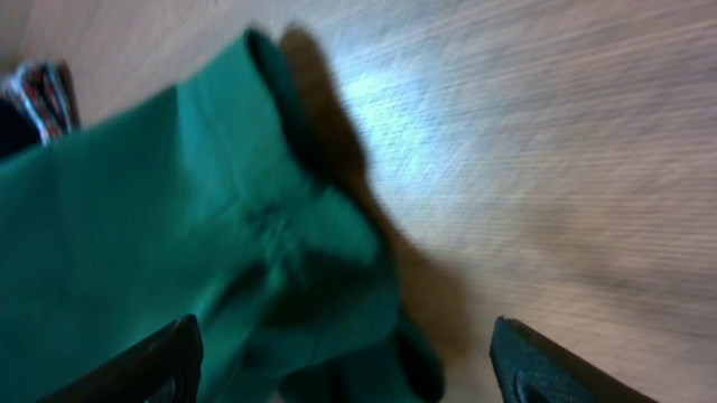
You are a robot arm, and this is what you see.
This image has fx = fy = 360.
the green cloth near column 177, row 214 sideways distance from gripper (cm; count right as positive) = -10
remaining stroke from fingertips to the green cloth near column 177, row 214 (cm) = 10
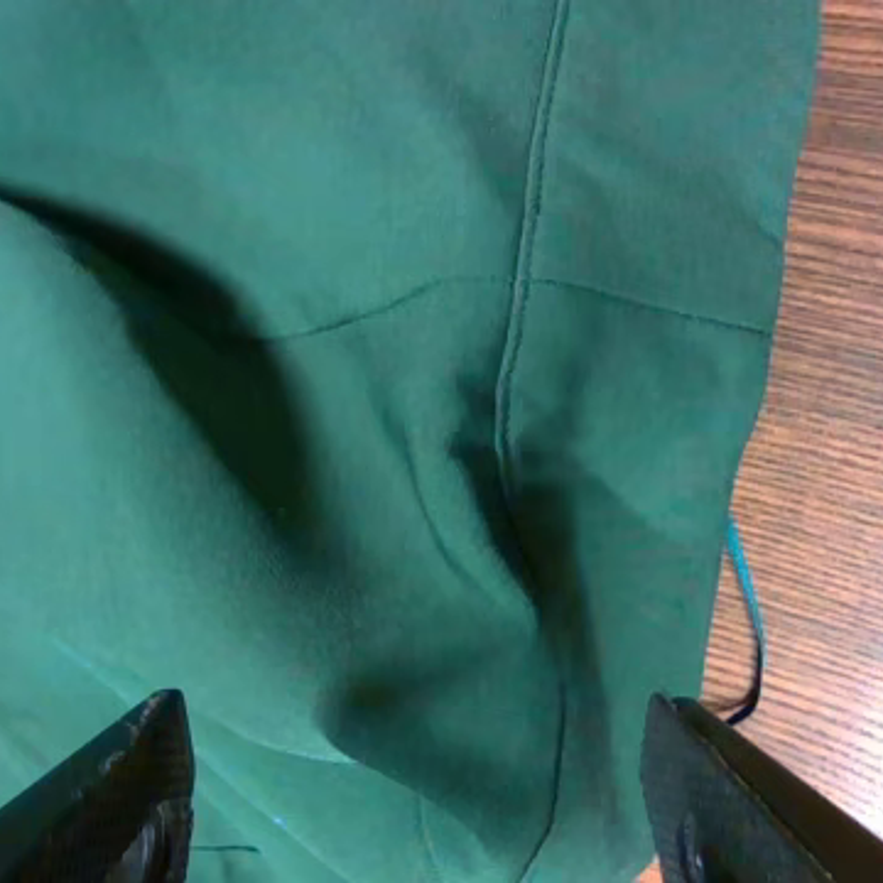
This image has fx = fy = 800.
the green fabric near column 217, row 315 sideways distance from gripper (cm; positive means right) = -6
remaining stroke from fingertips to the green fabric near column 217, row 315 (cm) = 12
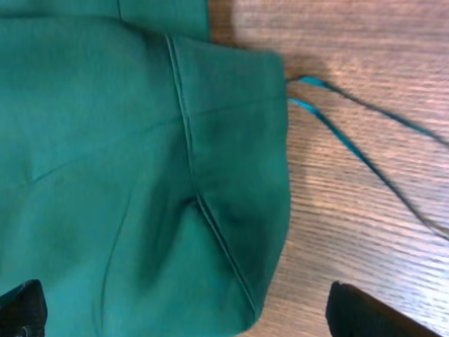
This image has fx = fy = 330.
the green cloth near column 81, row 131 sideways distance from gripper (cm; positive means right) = -6
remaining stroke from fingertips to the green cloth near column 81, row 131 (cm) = 10
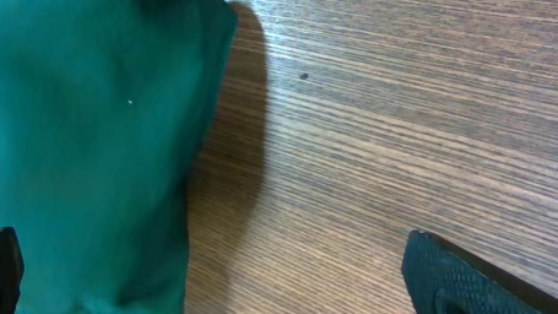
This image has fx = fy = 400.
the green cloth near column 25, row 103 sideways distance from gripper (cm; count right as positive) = -9
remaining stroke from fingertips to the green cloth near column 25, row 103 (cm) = 10
